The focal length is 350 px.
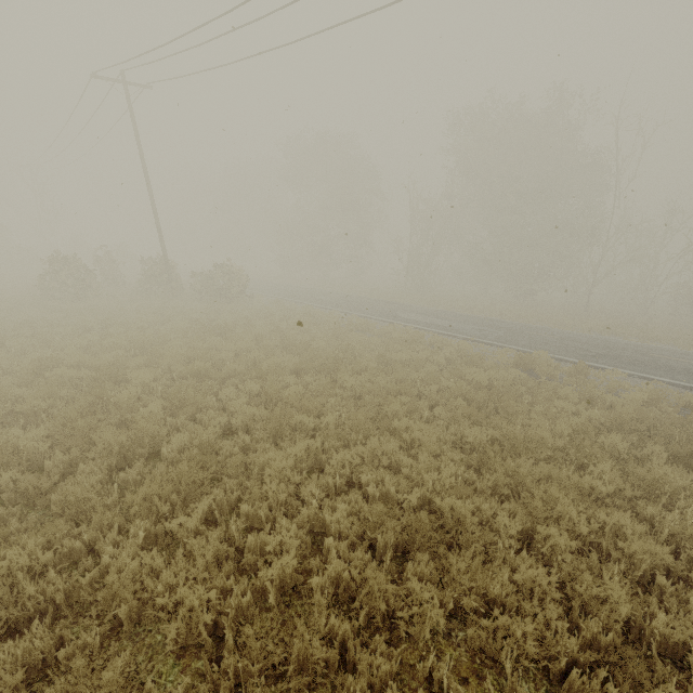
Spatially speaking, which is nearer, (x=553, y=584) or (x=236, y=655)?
(x=236, y=655)

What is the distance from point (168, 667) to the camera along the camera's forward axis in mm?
3295

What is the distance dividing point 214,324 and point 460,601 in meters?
13.2

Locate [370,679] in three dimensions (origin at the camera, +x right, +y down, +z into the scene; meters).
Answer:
(0.22, 2.96, 3.08)

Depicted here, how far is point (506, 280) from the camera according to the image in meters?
32.1

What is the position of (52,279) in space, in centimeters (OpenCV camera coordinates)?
(-1656, -375, 1952)

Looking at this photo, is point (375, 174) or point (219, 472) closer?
point (219, 472)

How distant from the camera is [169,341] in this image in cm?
1296

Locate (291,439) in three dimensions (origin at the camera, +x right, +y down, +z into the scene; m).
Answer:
(-1.11, 1.88, 7.03)

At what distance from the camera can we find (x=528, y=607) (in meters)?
3.56

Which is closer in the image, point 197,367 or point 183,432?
point 183,432

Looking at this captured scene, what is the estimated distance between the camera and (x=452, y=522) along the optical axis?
479 centimetres

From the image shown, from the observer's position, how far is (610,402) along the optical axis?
9539 mm

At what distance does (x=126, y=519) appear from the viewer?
16.4 ft

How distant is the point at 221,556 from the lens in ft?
14.1

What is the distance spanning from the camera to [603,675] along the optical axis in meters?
3.22

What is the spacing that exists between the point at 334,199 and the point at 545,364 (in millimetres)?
30003

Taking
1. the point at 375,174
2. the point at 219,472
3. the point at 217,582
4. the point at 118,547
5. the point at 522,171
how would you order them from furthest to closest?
1. the point at 375,174
2. the point at 522,171
3. the point at 219,472
4. the point at 118,547
5. the point at 217,582

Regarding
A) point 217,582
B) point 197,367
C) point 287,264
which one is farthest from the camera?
point 287,264
